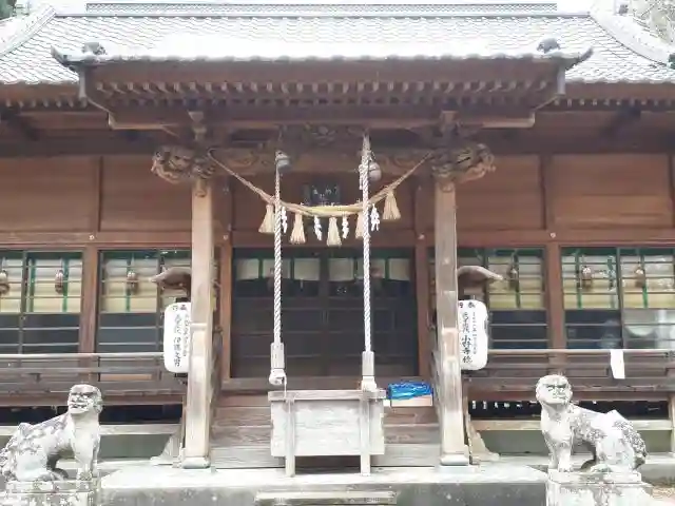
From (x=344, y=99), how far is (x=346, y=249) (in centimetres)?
323

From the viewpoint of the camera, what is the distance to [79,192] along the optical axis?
11.1 metres

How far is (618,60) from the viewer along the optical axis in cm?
1177

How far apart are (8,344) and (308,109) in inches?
239

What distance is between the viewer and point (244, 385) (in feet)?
35.0

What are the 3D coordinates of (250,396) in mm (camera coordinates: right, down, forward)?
(-1309, 2165, 10508)

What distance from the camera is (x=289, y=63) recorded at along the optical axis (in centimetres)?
797

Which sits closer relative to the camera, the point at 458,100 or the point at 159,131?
the point at 458,100

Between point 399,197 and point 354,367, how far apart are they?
9.23 ft

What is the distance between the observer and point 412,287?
11203 millimetres

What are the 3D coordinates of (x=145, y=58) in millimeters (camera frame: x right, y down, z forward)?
(-2150, -2174, 7805)

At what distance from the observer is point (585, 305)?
11.2 meters

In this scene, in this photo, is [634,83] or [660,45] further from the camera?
[660,45]

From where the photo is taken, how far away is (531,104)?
29.1ft

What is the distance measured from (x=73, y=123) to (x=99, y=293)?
2.65 metres

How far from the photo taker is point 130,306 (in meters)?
11.1

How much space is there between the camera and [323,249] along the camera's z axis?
11.3 metres

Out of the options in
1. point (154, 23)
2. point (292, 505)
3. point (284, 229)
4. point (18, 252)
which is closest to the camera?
point (292, 505)

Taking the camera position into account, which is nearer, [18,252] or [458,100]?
[458,100]

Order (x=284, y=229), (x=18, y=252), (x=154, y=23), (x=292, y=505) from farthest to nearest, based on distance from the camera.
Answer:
(x=154, y=23) → (x=18, y=252) → (x=284, y=229) → (x=292, y=505)

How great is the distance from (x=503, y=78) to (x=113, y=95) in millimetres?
4645

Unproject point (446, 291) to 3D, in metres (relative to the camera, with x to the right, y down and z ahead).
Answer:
(1.42, 0.50, 9.12)

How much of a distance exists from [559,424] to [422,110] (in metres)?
4.19
